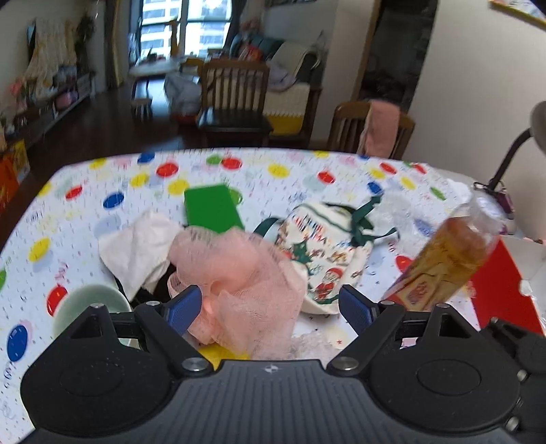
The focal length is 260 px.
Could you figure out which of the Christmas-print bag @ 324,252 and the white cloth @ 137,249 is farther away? The Christmas-print bag.
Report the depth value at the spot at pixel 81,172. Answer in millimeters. Around 412 mm.
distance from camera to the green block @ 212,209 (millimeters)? Around 339 mm.
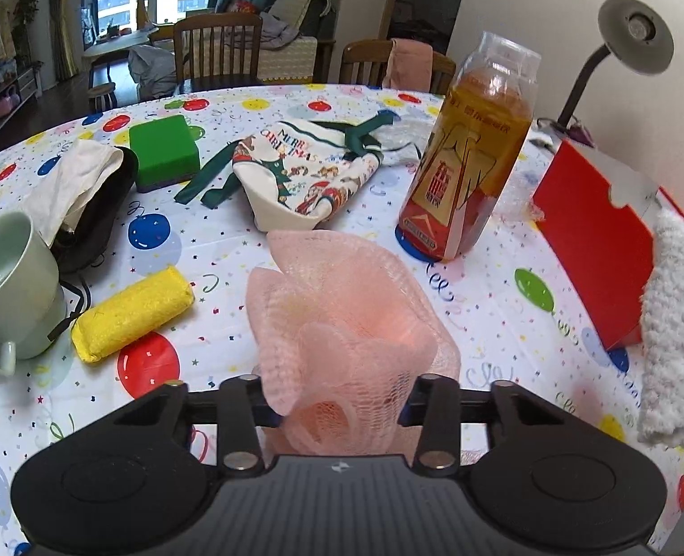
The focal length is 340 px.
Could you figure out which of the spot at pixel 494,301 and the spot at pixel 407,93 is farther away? The spot at pixel 407,93.
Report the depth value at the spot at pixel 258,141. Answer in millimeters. Around 297 mm.
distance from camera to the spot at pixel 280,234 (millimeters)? Around 158 mm.
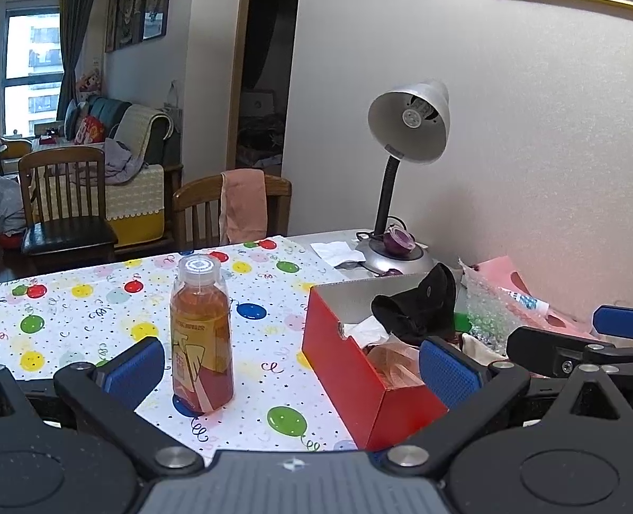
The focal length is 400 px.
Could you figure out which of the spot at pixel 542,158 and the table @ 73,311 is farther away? The spot at pixel 542,158.
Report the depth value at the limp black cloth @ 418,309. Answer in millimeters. Around 477 mm.
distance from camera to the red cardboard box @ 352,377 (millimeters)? Around 414 mm.
